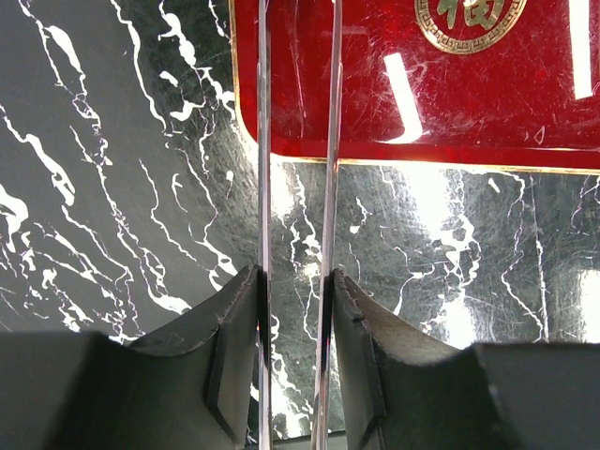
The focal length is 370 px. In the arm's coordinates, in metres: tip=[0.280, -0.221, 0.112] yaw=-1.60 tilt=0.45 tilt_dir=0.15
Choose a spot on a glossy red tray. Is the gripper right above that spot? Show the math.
Glossy red tray: at (457, 82)
Going straight down, the gripper lands at: (311, 194)
Gap right in the picture ≈ 0.079 m
Gap up in the picture ≈ 0.071 m
Picture right, in the arm's axes = (cos(yaw), sin(yaw)) = (cos(-1.60), sin(-1.60)) = (-0.029, -1.000)
Picture up, in the arm's axes = (-sin(yaw), cos(yaw)) = (1.000, -0.029)
Move = gap right * picture right + gap up * picture up = 0.079 * (-0.029, -1.000) + 0.071 * (1.000, -0.029) = (0.069, -0.081) m
Goal = tip + move = (0.280, -0.221) + (0.069, -0.081) = (0.349, -0.302) m
Distance to move = sqrt(0.069^2 + (-0.081)^2) = 0.106 m
Lined up (within 0.02 m)? 0.106 >= 0.02, so no
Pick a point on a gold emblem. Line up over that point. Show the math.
Gold emblem: at (480, 21)
Going straight down, the gripper lands at: (311, 194)
Gap right in the picture ≈ 0.085 m
Gap up in the picture ≈ 0.102 m
Picture right, in the arm's axes = (cos(yaw), sin(yaw)) = (cos(-1.60), sin(-1.60)) = (-0.029, -1.000)
Picture up, in the arm's axes = (-sin(yaw), cos(yaw)) = (1.000, -0.029)
Move = gap right * picture right + gap up * picture up = 0.085 * (-0.029, -1.000) + 0.102 * (1.000, -0.029) = (0.100, -0.088) m
Goal = tip + move = (0.280, -0.221) + (0.100, -0.088) = (0.380, -0.309) m
Distance to move = sqrt(0.100^2 + (-0.088)^2) = 0.133 m
Lined up to begin with (within 0.02 m)? 0.133 >= 0.02, so no
